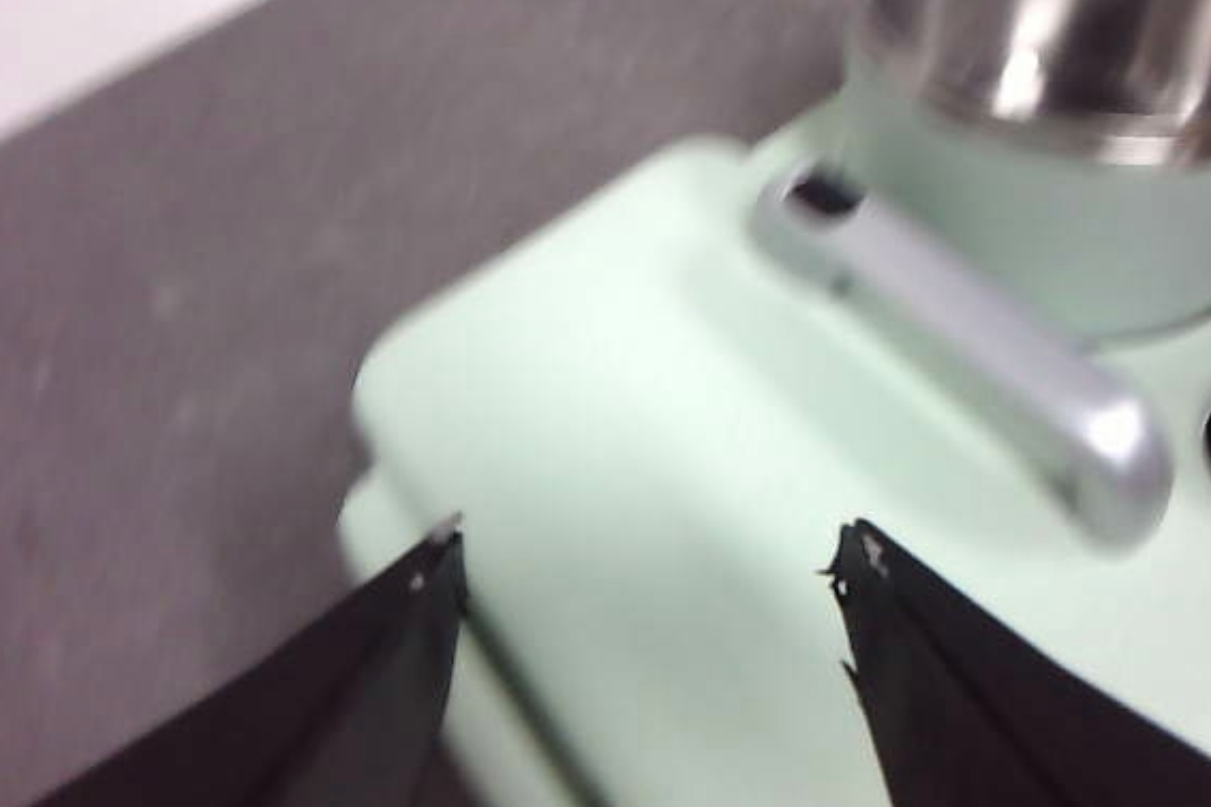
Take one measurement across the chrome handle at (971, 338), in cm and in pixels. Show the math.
Physical size ≈ 13.5 cm
Endpoints: (785, 176), (1165, 507)
Size in the image = √((1165 − 785)² + (507 − 176)²) = 504 px
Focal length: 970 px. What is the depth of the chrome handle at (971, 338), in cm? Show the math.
Depth = focal length × physical size / size in the image = 970 × 13.5 / 504 = 26.0 cm
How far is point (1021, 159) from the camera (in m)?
0.274
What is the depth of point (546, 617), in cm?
26.1
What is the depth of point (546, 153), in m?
0.504
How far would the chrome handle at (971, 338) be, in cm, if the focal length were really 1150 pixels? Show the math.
Depth = focal length × physical size / size in the image = 1150 × 13.5 / 504 = 30.8 cm
